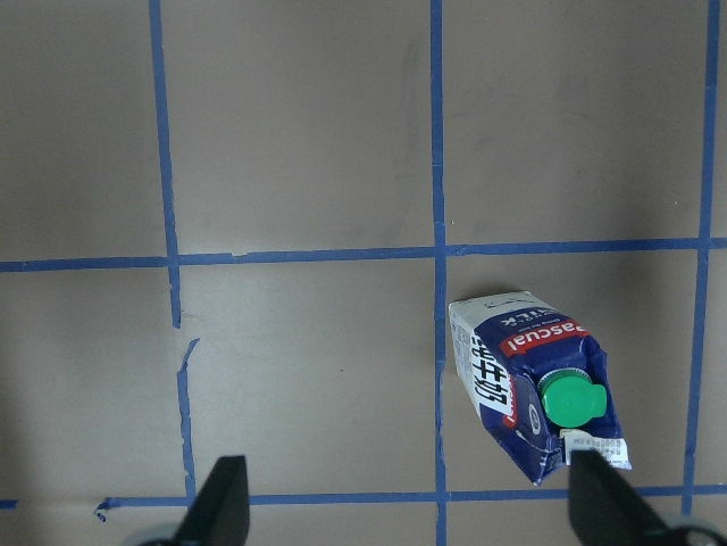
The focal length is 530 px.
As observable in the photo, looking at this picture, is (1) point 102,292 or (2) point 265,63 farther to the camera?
(1) point 102,292

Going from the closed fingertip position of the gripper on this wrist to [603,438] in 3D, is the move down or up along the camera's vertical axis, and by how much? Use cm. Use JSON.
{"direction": "down", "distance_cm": 3.6}

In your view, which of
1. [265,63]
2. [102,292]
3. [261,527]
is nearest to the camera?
[265,63]

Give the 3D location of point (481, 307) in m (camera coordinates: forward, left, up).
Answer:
(0.423, -0.092, -0.028)

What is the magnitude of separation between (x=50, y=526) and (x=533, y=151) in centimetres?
59.3

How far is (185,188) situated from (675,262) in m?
0.449

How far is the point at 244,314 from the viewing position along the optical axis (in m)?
0.493

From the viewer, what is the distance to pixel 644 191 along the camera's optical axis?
47.1cm

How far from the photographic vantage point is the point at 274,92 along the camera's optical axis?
0.463m

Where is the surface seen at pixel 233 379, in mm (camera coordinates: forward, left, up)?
(503, 126, -101)

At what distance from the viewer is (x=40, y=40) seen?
0.459 m

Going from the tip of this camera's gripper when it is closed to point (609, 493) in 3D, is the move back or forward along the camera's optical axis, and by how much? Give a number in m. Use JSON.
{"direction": "back", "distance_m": 0.039}

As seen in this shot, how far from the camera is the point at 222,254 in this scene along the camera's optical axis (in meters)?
0.485

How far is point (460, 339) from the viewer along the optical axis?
43.2cm

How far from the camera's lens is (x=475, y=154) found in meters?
0.468

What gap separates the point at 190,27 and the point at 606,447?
17.75 inches

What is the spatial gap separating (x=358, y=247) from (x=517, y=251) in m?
0.145

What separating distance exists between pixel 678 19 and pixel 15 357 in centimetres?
67.4

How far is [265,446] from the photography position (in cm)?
51.2

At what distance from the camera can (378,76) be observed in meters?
0.459

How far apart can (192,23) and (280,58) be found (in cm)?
8.1

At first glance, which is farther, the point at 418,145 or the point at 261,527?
the point at 261,527

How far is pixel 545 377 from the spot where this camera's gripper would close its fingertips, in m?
0.175

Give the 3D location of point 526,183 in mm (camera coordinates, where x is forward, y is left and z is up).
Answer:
(471, -143, 80)

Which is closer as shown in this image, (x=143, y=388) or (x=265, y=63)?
(x=265, y=63)

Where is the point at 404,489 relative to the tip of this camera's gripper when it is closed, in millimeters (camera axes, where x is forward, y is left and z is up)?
(357, -26, -154)

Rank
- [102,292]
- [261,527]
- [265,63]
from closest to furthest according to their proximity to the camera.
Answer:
[265,63]
[102,292]
[261,527]
